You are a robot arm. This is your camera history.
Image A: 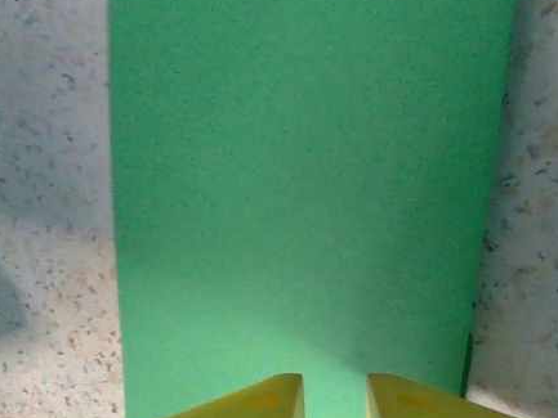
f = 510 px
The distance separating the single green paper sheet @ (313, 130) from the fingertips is 0.053 metres.
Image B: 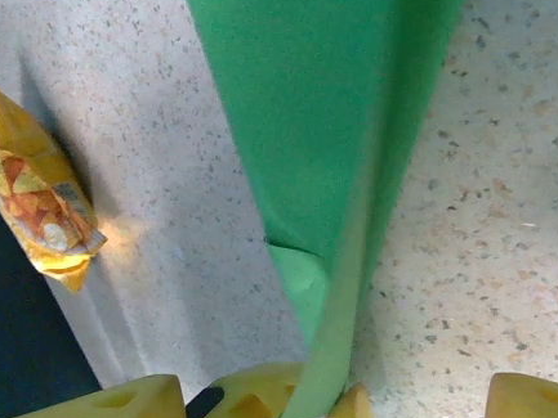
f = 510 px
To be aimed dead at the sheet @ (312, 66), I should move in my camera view up.
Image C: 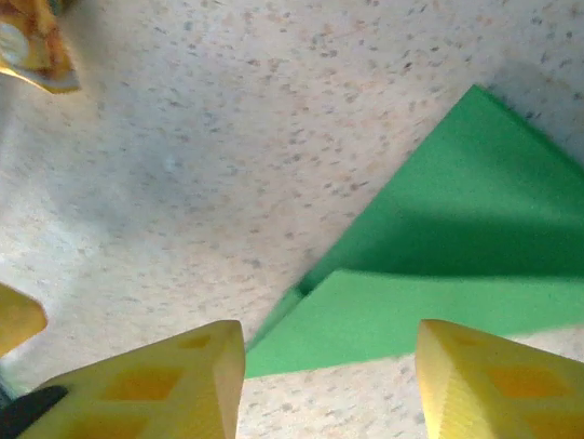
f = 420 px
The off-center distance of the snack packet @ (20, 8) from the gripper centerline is 0.155 metres left.
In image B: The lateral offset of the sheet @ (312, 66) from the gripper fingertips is 0.006 metres left.
